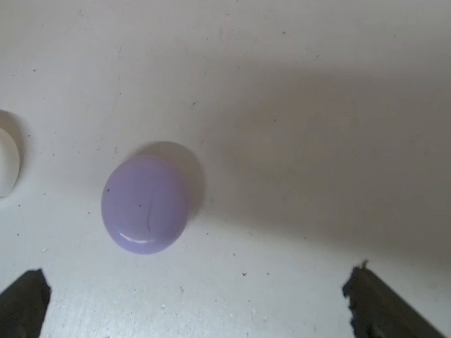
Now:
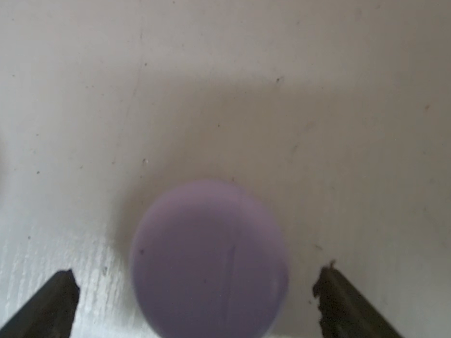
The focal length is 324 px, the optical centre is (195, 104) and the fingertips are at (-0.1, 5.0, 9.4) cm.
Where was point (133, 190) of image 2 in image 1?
[108, 165]
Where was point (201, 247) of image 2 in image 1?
[138, 186]
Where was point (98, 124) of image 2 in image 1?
[90, 127]
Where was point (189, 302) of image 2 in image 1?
[130, 214]
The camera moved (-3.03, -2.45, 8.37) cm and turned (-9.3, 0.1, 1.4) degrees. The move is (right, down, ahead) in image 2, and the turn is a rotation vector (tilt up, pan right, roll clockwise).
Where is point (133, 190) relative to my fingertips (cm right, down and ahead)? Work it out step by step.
Match in image 1: (108, 165)
Lens distortion: small
With the camera's turn undone = (108, 165) rotated by (9.3, -0.1, -1.4) degrees = (110, 114)
Parallax in y = 114 − 190 = -76 px
Pixels from centre = 114 − 104 = 10 px
Depth = (focal length × move down − pixels from centre × move ahead) ÷ parallax = (324 × (-2.45) − 10 × 8.37) ÷ (-76) = (-793.8 − 83.7) ÷ (-76) = -877.5 ÷ (-76) = 11.5 cm
Right of the camera ≈ -2.2 cm
Down from the camera ≈ 2.9 cm
Offset = (right, down, depth) − fingertips = (-2.2, 2.9, 11.5) − (-0.1, 5.0, 9.4) = (-2.1, -2.1, 2.1) cm
Between the fingers? no
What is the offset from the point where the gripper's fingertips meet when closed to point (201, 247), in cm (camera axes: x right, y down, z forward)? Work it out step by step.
Match in image 1: (138, 186)
Lens distortion: small
With the camera's turn undone = (138, 186) rotated by (9.3, -0.1, -1.4) degrees = (140, 133)
Parallax in y = 133 − 247 = -114 px
Pixels from centre = 133 − 104 = 29 px
Depth = (focal length × move down − pixels from centre × move ahead) ÷ parallax = (324 × (-2.45) − 29 × 8.37) ÷ (-114) = (-793.8 − 242.73) ÷ (-114) = -1036.53 ÷ (-114) = 9.1 cm
Right of the camera ≈ 0.2 cm
Down from the camera ≈ 3.8 cm
Offset = (right, down, depth) − fingertips = (0.2, 3.8, 9.1) − (-0.1, 5.0, 9.4) = (0.3, -1.2, -0.3) cm
Between the fingers? maybe
